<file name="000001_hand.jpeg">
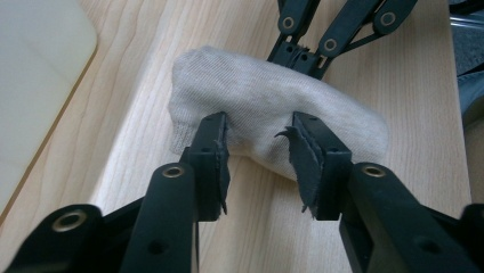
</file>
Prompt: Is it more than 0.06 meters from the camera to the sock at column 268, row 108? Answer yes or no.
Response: Yes.

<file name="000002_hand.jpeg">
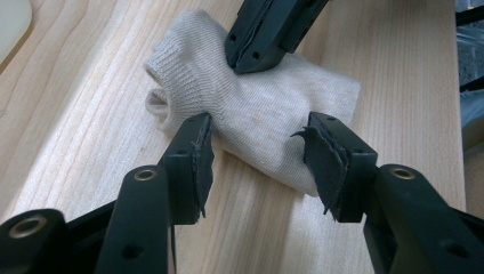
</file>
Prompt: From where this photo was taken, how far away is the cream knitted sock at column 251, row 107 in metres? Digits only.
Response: 0.093

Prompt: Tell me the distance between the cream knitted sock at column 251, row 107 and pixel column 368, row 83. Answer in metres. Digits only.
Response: 0.087

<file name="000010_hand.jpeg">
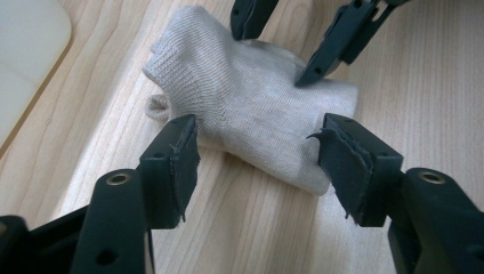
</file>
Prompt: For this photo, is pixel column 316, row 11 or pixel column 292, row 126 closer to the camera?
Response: pixel column 292, row 126

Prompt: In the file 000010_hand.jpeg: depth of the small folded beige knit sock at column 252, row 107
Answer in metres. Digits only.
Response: 0.090

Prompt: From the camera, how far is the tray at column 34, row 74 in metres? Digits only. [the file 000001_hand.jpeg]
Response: 0.133

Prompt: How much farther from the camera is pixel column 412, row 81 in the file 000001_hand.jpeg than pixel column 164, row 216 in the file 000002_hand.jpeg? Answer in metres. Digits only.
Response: 0.110

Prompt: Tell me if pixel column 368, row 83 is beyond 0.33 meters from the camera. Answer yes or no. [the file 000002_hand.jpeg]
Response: No.

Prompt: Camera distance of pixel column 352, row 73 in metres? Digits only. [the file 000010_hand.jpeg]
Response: 0.137

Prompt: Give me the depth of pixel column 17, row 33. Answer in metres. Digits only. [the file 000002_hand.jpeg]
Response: 0.134

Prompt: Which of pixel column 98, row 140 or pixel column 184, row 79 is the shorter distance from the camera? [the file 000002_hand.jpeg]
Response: pixel column 184, row 79

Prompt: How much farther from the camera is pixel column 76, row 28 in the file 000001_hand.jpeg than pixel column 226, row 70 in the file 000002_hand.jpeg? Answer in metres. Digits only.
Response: 0.060

